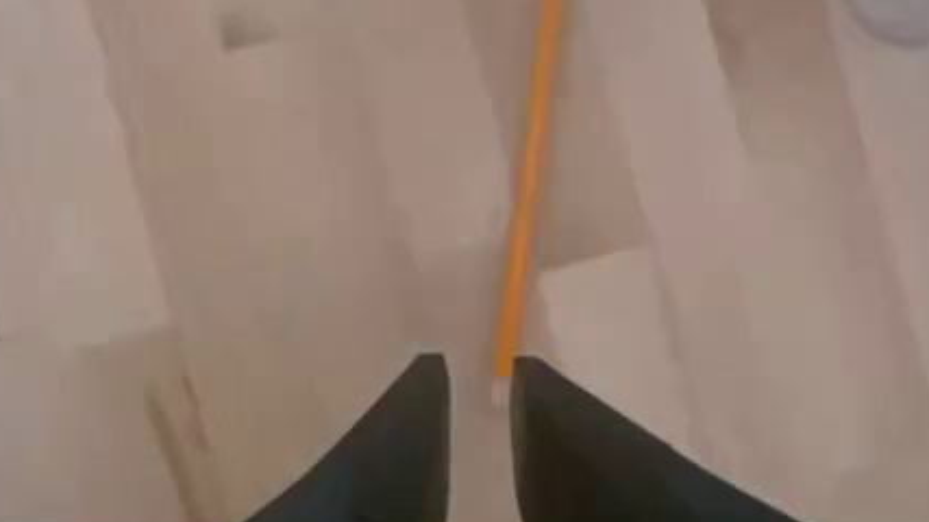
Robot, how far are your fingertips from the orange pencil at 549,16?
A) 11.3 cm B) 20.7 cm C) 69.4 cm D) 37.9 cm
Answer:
B
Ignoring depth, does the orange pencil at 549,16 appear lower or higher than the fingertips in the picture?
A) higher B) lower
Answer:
A
